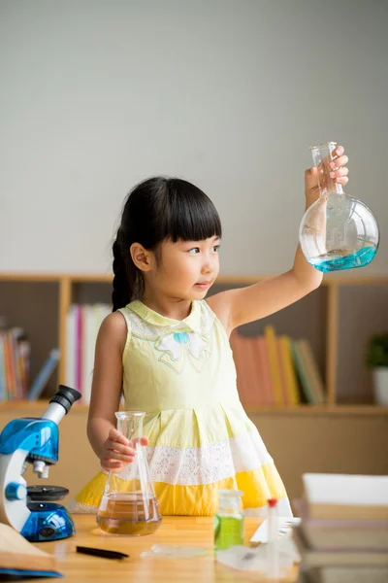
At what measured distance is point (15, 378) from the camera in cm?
298

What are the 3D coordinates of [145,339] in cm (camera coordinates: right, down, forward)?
(-9, 9, 147)

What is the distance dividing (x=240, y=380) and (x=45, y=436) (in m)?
1.87

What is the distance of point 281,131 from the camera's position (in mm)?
3174

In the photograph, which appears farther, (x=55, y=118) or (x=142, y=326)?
(x=55, y=118)

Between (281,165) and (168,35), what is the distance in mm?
692

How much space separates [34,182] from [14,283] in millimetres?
419

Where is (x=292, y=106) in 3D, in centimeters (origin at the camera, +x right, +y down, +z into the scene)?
(39, -74, 318)

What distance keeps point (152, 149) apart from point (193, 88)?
11.5 inches

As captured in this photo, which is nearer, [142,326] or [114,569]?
[114,569]

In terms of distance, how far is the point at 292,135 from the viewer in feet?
10.4

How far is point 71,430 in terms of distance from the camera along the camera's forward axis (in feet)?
9.37

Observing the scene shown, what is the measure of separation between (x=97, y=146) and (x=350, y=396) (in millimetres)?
1425

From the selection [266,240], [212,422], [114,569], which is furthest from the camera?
[266,240]

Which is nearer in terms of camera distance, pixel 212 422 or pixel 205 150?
pixel 212 422

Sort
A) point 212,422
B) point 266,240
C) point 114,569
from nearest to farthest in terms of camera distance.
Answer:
point 114,569, point 212,422, point 266,240

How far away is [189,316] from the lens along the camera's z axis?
1538 mm

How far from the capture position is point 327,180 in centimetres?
127

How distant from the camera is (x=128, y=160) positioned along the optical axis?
3197 mm

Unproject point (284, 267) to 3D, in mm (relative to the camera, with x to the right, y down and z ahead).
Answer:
(362, -95, 3164)

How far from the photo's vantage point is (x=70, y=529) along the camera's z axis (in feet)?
3.64

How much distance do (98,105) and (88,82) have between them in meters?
0.10

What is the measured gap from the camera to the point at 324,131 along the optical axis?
3170mm
